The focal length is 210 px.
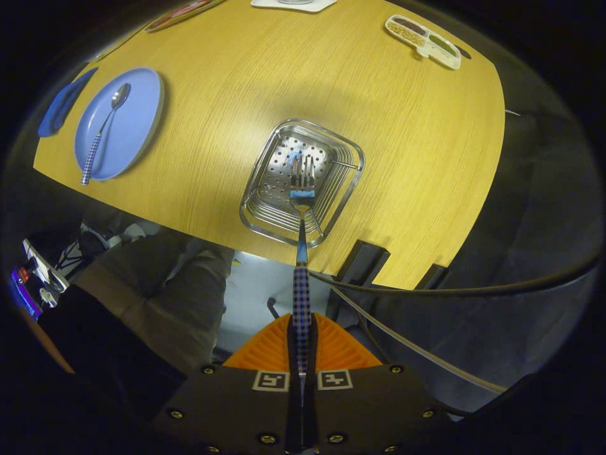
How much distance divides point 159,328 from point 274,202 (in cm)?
34.3

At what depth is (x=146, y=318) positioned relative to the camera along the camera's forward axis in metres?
0.267

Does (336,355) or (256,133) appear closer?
(336,355)

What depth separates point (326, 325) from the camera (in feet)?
0.374

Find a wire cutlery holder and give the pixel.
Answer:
(278, 179)

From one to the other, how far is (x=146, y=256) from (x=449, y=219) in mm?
717

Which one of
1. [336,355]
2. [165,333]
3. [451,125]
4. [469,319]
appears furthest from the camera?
[469,319]

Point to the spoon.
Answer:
[103,129]

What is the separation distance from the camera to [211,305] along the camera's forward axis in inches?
18.42

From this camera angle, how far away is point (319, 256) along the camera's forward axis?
307mm

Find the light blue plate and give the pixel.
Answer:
(138, 126)

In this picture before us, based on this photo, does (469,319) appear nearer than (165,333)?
No

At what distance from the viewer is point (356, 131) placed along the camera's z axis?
0.231 meters

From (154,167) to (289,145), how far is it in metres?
0.195

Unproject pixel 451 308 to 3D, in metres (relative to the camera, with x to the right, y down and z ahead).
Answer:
(0.511, 0.309, 0.521)

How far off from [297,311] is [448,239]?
32.9cm

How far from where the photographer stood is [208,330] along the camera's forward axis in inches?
15.40

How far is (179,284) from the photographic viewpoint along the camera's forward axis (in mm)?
439

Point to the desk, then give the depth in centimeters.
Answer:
[299, 82], 19.8 centimeters

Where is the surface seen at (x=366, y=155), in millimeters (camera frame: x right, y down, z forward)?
(82, -107, 245)

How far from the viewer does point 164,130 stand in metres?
0.206
